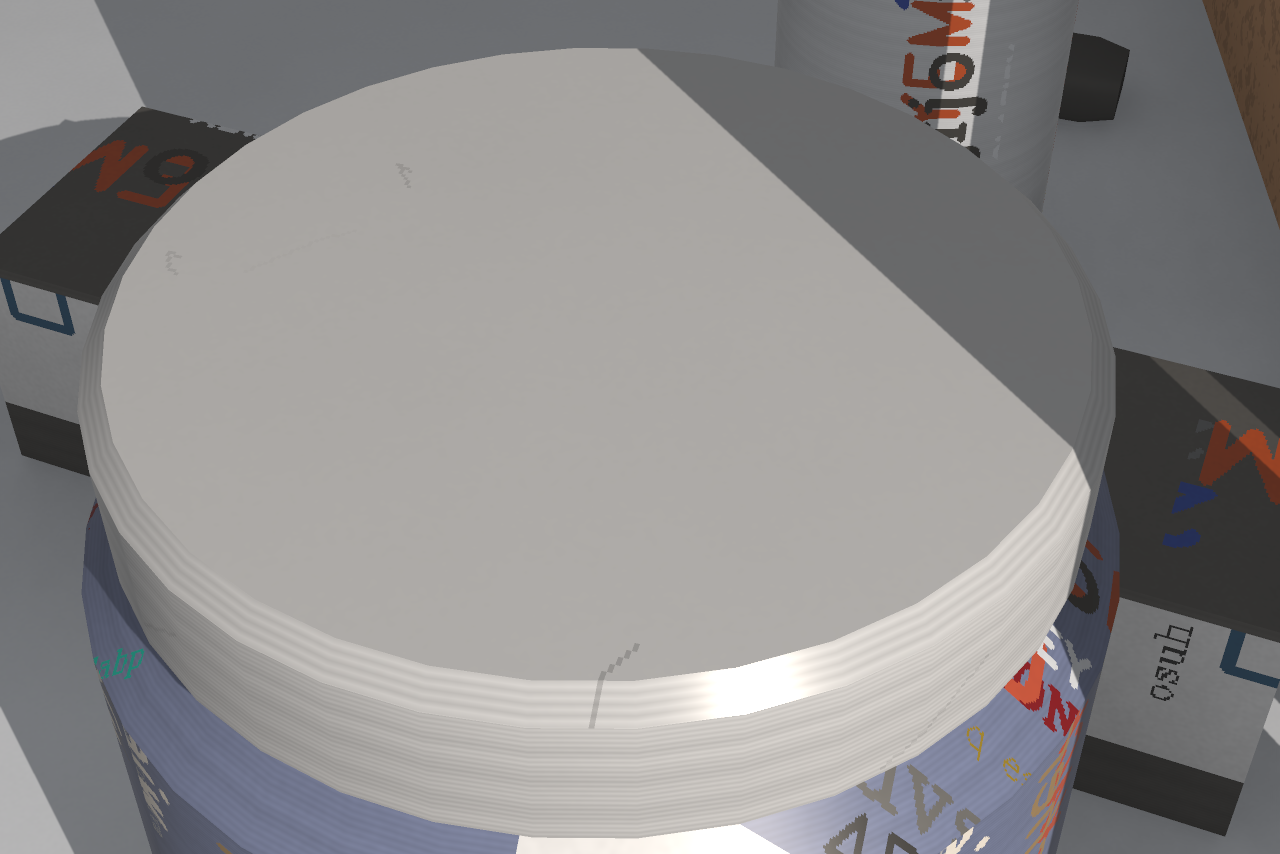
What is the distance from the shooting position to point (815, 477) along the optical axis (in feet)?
0.41

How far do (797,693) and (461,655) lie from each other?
0.02 metres

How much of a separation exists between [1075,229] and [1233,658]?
0.428 ft

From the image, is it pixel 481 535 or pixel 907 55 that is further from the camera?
pixel 907 55

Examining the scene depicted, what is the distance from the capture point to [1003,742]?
0.429ft

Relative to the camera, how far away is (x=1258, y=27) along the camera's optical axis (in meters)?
0.35

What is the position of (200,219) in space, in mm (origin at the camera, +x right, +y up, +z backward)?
(-34, 16, -146)

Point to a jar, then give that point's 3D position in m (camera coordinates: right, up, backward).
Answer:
(600, 478), at (-0.003, -0.003, -0.125)

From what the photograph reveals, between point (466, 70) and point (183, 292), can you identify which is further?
point (466, 70)

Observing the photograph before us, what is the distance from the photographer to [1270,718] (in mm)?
251

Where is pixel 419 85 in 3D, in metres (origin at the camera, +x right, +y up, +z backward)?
(-0.019, 0.029, -0.160)

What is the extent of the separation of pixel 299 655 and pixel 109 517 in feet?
0.07

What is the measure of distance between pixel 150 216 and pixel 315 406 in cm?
15.2

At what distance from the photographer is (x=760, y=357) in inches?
5.26

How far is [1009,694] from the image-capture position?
0.13m

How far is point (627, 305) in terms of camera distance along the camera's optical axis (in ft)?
0.45

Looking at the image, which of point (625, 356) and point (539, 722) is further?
point (625, 356)

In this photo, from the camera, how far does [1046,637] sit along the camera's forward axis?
0.14 m
